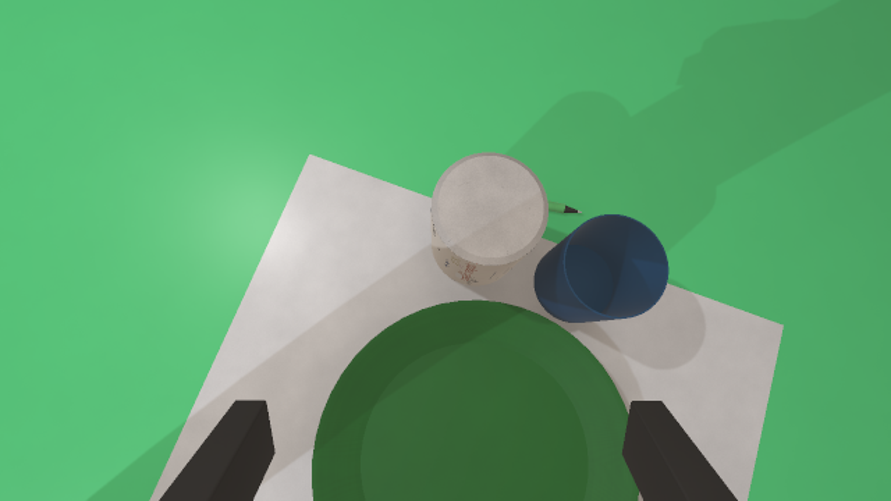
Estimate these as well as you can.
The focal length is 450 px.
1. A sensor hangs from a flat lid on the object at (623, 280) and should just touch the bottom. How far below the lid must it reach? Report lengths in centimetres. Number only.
8.7
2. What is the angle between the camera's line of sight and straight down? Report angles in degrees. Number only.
12
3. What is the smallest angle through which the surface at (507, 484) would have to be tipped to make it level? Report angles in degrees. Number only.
0
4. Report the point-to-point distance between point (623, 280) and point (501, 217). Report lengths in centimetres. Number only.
14.1
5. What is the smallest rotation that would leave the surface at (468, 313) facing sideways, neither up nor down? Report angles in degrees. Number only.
66
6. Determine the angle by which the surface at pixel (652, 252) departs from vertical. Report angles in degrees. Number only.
1
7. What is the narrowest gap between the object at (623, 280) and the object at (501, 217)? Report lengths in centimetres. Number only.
1.8
